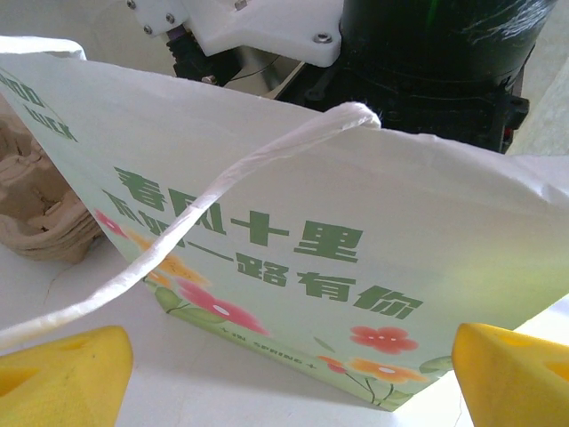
> Looking at the gripper, is the paper bag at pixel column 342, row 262 off to its left or its right?
Right.
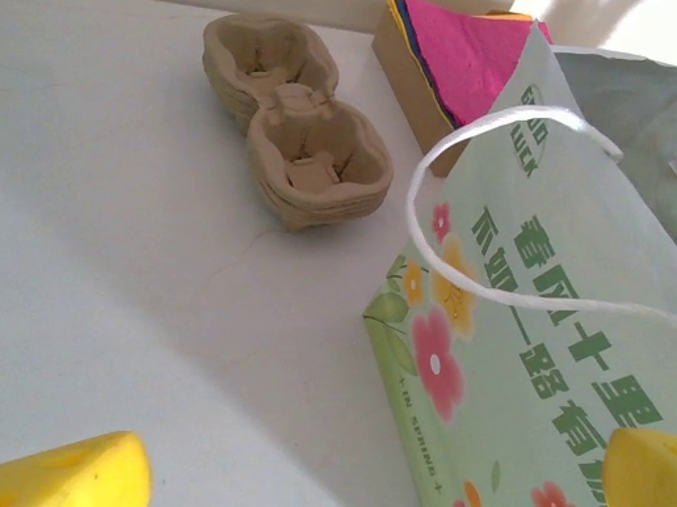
> Looking at the gripper, is the bag at pixel column 513, row 374 off to its left or its right?
Right.
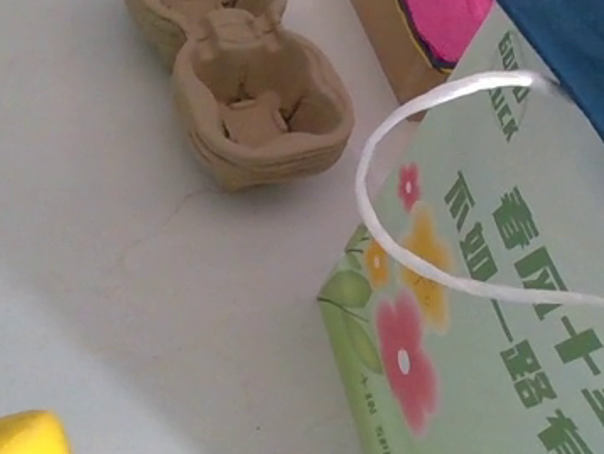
> Looking at the gripper, is the brown pulp cup carrier at pixel column 264, row 103 off to its left or its right?
Left.
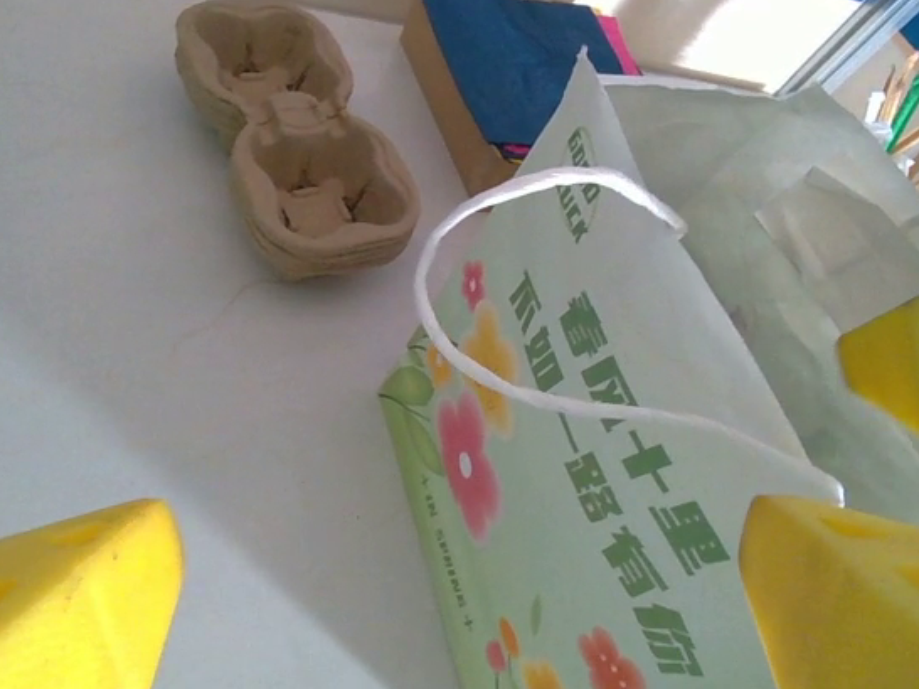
> Looking at the gripper, is the brown pulp cup carrier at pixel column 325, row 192 off to its left or its right?
Left.
